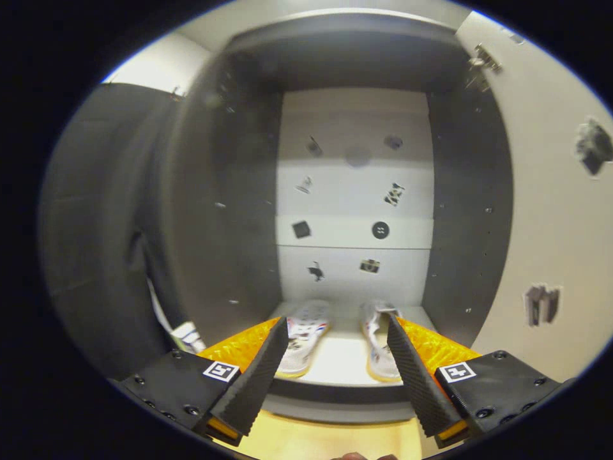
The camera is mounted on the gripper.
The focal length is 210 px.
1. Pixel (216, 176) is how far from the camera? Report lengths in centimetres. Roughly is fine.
26 cm
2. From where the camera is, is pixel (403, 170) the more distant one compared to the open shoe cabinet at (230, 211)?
yes
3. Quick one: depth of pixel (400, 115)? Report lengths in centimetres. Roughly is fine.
39 cm
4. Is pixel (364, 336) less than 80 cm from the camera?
yes
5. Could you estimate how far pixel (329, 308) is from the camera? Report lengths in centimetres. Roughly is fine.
45 cm
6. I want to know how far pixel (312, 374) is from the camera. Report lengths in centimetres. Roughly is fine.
23 cm
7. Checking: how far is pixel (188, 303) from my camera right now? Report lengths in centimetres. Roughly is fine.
21 cm
